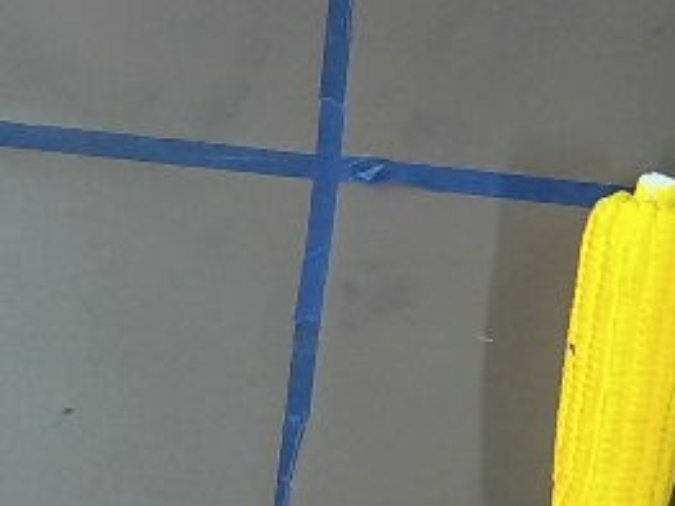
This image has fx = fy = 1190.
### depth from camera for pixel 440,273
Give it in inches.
18.8 inches

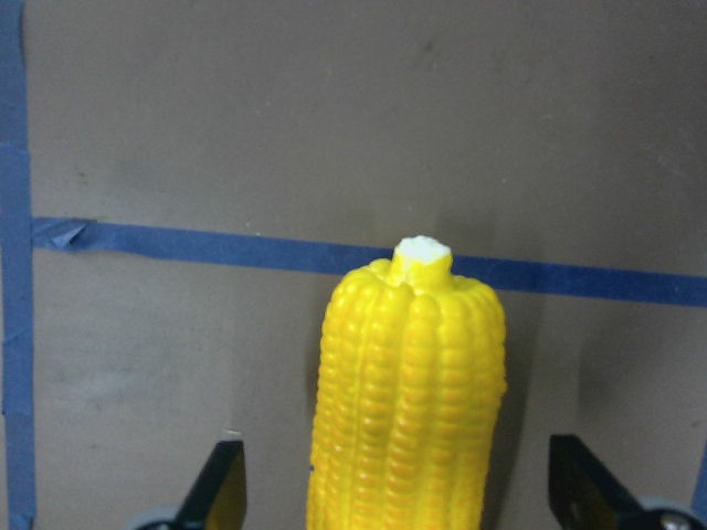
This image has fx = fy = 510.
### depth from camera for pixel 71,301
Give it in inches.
6.5 inches

